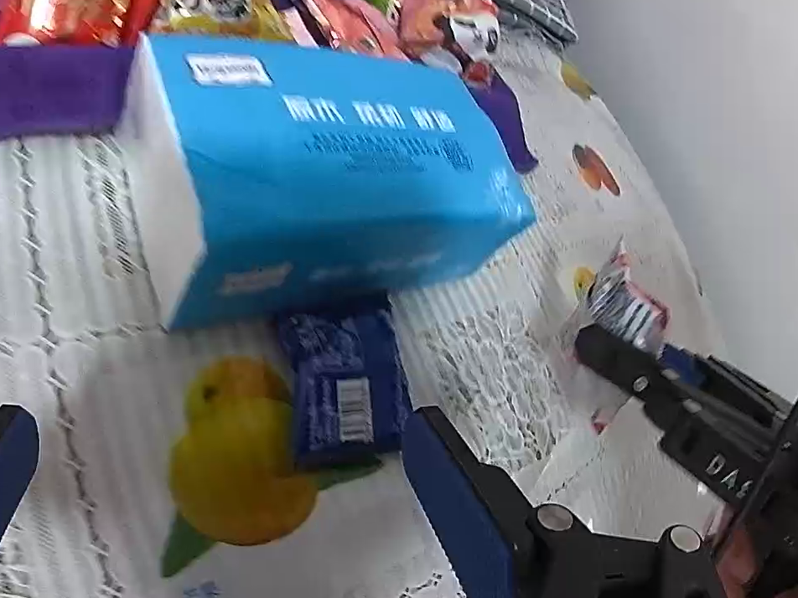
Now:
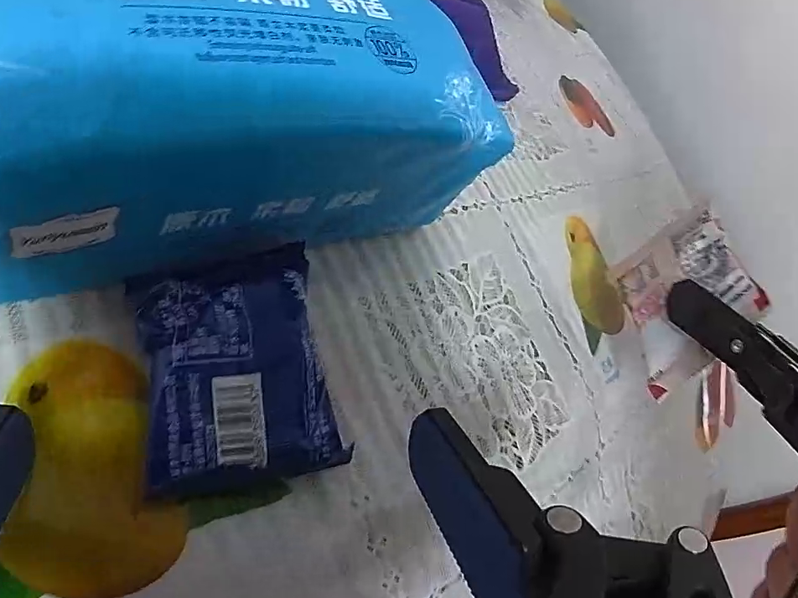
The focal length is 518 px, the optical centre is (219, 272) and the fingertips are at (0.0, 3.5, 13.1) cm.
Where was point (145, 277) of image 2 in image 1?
[284, 312]
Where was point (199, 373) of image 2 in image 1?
[329, 377]
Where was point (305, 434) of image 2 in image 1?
[396, 421]
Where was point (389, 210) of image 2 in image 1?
[446, 267]
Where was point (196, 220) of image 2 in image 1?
[329, 273]
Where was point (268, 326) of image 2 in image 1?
[372, 346]
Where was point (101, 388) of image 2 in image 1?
[254, 390]
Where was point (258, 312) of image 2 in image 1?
[365, 337]
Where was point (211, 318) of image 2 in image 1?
[337, 340]
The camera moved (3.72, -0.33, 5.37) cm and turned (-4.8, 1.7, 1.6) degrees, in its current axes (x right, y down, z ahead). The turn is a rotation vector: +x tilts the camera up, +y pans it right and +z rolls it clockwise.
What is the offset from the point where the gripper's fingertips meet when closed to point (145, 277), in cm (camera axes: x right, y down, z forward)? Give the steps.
Same point in image 1: (284, 312)
Lens distortion: small
With the camera's turn undone = (284, 312) rotated by (4.8, -1.7, -1.6) degrees = (269, 267)
Disparity in x = 269 - 145 = 124 px
Pixels from centre = 269 - 219 = 50 px
Depth = (focal length * move right - pixels from centre * move ahead) / disparity = (518 * 3.72 - 50 * 5.37) / 124 = (1926.96 - 268.5) / 124 = 1658.46 / 124 = 13.4 cm
Right of the camera = (x - centre x) * depth / focal length = (145 - 219) * 13.4 / 518 = -1.9 cm
Down from the camera = (y - centre y) * depth / focal length = (277 - 272) * 13.4 / 518 = 0.1 cm
From the fingertips = (right, down, depth) - fingertips = (-1.9, 0.1, 13.4) - (0.0, 3.5, 13.1) = (-1.9, -3.4, 0.3) cm
Between the fingers? no
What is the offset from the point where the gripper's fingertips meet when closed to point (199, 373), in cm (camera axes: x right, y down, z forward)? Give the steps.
Same point in image 1: (329, 377)
Lens distortion: small
With the camera's turn undone = (329, 377) rotated by (4.8, -1.7, -1.6) degrees = (314, 329)
Disparity in x = 314 - 199 = 115 px
Pixels from centre = 314 - 219 = 95 px
Depth = (focal length * move right - pixels from centre * move ahead) / disparity = (518 * 3.72 - 95 * 5.37) / 115 = (1926.96 - 510.15) / 115 = 1416.81 / 115 = 12.3 cm
Right of the camera = (x - centre x) * depth / focal length = (199 - 219) * 12.3 / 518 = -0.5 cm
Down from the camera = (y - centre y) * depth / focal length = (373 - 272) * 12.3 / 518 = 2.4 cm
From the fingertips = (right, down, depth) - fingertips = (-0.5, 2.4, 12.3) - (0.0, 3.5, 13.1) = (-0.5, -1.1, -0.8) cm
Between the fingers? maybe
